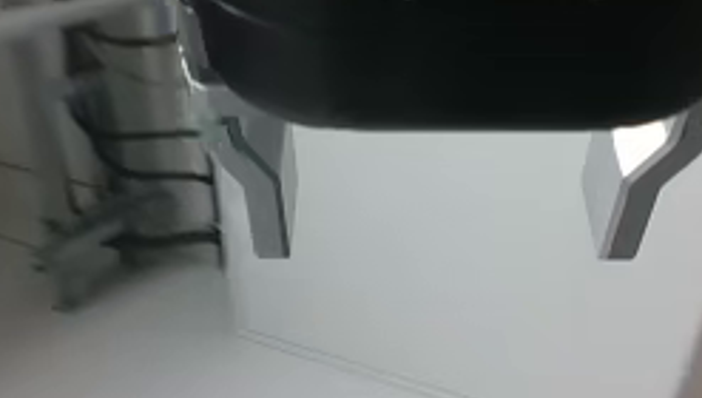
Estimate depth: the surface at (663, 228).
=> Roughly 131.3 centimeters.
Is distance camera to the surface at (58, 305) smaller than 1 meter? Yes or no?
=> No.
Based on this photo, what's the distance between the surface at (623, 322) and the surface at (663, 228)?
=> Roughly 18.6 centimeters.
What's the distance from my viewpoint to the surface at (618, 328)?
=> Roughly 141.7 centimeters.
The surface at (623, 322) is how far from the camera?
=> Roughly 140.8 centimeters.
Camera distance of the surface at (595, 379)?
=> Roughly 147.7 centimeters.
